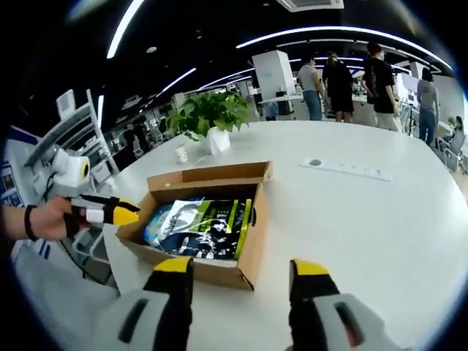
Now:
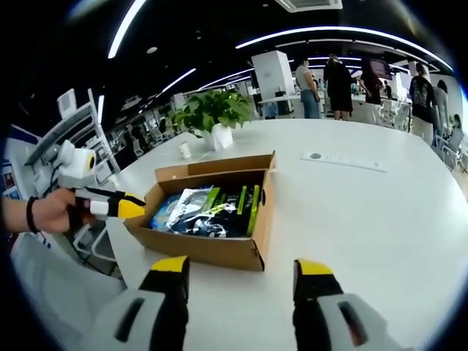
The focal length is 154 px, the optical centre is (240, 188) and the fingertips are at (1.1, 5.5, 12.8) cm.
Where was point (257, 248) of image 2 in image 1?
[243, 274]
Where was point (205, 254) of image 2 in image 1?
[196, 272]
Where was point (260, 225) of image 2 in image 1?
[248, 248]
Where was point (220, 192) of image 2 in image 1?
[210, 207]
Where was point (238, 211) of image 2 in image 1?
[227, 229]
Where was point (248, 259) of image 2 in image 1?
[237, 282]
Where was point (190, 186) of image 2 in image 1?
[181, 196]
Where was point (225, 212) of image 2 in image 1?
[214, 229]
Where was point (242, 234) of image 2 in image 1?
[229, 257]
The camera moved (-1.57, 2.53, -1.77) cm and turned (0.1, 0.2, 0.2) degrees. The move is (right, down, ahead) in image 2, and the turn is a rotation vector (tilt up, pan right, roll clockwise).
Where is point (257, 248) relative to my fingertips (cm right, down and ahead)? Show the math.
Same point in image 1: (243, 274)
Lens distortion: too large to triangulate
Depth ≈ 17.1 cm
Right of the camera ≈ 1.9 cm
Down from the camera ≈ 7.1 cm
From the fingertips = (right, down, depth) - fingertips = (1.9, 7.1, 17.1) - (1.1, 5.5, 12.8) = (0.8, 1.6, 4.3) cm
If I closed now, would that point be between the fingertips? no
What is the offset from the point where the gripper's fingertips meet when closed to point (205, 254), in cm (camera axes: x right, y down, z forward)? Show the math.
Same point in image 1: (196, 272)
Lens distortion: too large to triangulate
Depth ≈ 21.5 cm
Right of the camera ≈ -5.3 cm
Down from the camera ≈ 10.2 cm
From the fingertips = (right, down, depth) - fingertips = (-5.3, 10.2, 21.5) - (1.1, 5.5, 12.8) = (-6.4, 4.7, 8.7) cm
If I closed now, would that point be between the fingertips? no
